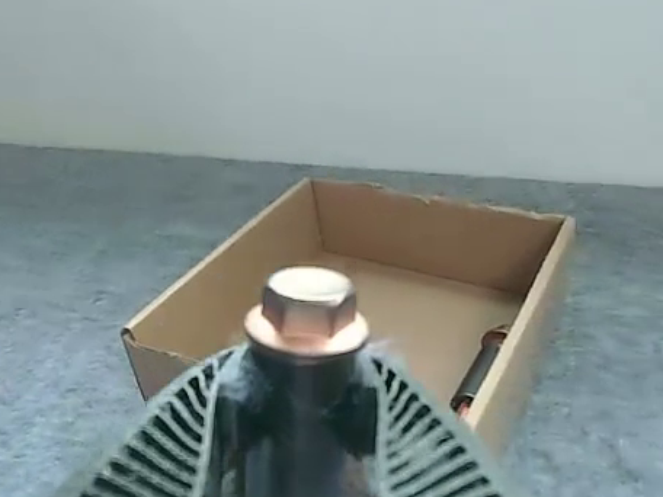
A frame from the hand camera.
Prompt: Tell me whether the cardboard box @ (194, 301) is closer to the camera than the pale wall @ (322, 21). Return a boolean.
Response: True

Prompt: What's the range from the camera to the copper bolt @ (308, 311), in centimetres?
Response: 10.5 centimetres.

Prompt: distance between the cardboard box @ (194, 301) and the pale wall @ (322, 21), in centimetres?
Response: 23.7 centimetres.

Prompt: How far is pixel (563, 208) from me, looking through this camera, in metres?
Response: 0.418 metres.

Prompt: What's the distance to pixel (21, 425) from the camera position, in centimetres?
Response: 30.8 centimetres.

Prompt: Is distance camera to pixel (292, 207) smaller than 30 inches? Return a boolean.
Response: True

